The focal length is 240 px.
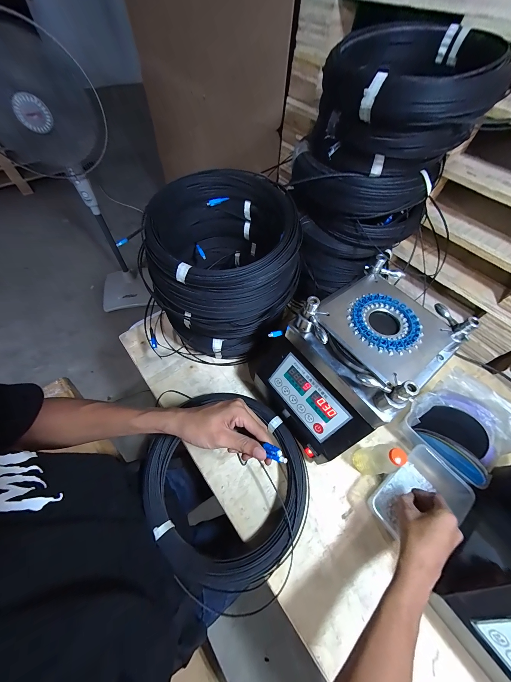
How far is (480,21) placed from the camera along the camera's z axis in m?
0.447

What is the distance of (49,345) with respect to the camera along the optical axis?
61.60 inches

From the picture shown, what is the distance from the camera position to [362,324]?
14.78 inches

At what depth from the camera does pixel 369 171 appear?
0.484m

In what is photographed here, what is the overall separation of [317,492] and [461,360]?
0.556 meters

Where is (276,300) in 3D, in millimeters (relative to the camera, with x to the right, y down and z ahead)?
(42, -82, 479)

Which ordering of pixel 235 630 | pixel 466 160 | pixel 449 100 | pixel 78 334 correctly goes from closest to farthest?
pixel 449 100
pixel 466 160
pixel 235 630
pixel 78 334

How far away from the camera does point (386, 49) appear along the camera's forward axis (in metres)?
0.478

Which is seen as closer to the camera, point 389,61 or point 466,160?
point 389,61

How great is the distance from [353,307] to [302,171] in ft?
1.178

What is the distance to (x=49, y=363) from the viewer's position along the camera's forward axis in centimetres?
149.8

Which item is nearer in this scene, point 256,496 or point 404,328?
point 404,328

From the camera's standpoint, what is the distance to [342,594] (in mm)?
421

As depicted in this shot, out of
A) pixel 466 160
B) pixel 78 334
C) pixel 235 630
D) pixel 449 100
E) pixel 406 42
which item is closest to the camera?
pixel 449 100

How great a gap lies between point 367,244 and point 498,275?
1.578 feet

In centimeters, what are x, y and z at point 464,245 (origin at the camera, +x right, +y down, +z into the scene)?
(56.6, -25.9, 64.7)

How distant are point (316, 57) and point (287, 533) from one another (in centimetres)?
120.0

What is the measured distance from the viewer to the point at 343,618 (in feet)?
1.318

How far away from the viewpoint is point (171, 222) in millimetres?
551

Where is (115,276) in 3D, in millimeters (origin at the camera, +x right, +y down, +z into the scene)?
(-1011, -470, 1728)

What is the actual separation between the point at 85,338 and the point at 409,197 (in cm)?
184.8

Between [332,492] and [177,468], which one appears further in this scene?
[177,468]

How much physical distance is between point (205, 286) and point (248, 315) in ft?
0.345
